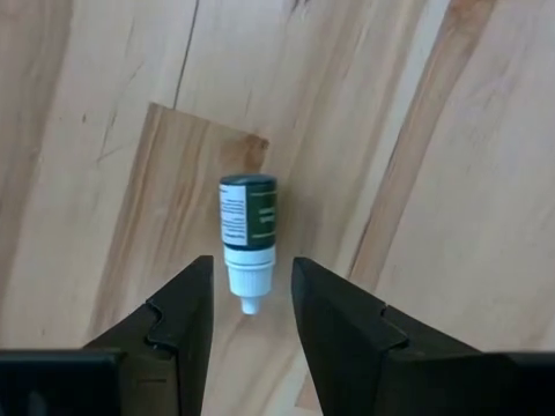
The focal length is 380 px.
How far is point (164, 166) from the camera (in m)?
0.13
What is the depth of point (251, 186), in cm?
11.2
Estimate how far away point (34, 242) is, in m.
0.14
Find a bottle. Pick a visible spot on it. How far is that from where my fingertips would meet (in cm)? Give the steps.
Where the fingertips would meet: pixel (259, 277), depth: about 11.0 cm
Bottle: pixel (246, 190), depth: about 11.2 cm
Ahead = object depth - fingertip depth = 11.2 - 11.0 = 0.2 cm
Right of the fingertips: about -0.4 cm
Down from the fingertips: about -2.6 cm
Distance = sqrt(ahead^2 + right^2 + down^2) = sqrt(0.2^2 + (-0.4)^2 + (-2.6)^2) = 2.6 cm
